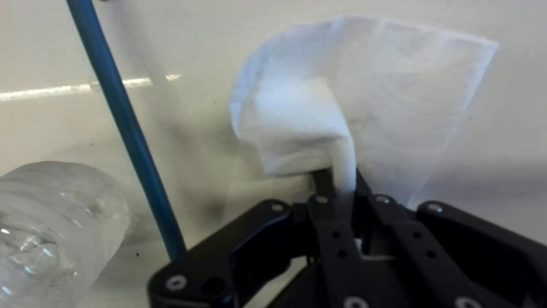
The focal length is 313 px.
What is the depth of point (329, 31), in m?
0.144
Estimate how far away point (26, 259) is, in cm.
11.9
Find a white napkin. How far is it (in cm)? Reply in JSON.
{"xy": [398, 85], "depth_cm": 15.3}
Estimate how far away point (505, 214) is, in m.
0.184
